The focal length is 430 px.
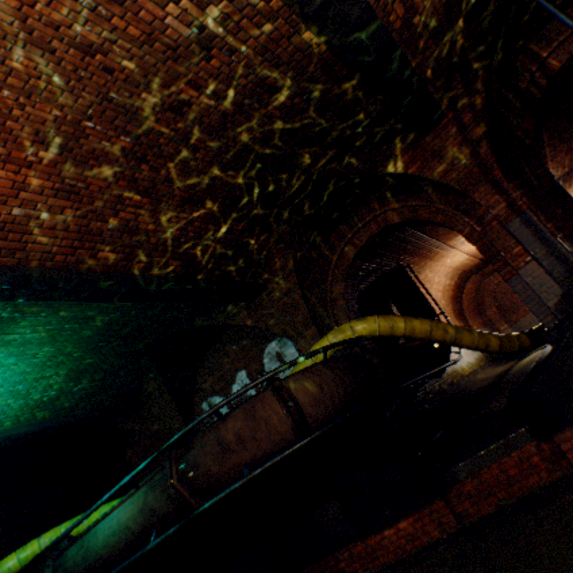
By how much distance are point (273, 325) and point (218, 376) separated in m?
2.78

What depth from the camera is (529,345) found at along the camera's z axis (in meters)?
8.53

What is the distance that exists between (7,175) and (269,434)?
4551mm

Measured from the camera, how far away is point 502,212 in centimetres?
783

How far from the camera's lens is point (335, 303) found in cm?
1003

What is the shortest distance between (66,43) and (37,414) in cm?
801

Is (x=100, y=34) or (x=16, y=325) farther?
(x=16, y=325)

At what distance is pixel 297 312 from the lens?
10.0m

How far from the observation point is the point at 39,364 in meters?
8.46

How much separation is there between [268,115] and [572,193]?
1923cm

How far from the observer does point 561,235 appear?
7386 mm

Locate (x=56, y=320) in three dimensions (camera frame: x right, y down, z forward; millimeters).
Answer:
(-3785, 563, 7392)

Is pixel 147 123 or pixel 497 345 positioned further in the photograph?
pixel 497 345

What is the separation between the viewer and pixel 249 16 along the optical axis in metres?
4.48

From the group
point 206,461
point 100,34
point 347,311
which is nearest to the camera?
point 100,34

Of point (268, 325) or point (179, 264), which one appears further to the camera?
point (268, 325)

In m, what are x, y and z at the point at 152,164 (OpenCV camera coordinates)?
(-1.76, -1.62, 5.78)

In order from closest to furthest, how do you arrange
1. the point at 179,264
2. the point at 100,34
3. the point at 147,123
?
the point at 100,34 < the point at 147,123 < the point at 179,264

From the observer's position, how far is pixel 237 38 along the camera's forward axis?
468 cm

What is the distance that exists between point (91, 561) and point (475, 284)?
23.2 m

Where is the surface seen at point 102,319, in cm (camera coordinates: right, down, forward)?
(-332, 59, 807)

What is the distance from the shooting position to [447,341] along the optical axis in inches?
317

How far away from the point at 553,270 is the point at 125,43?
731 centimetres
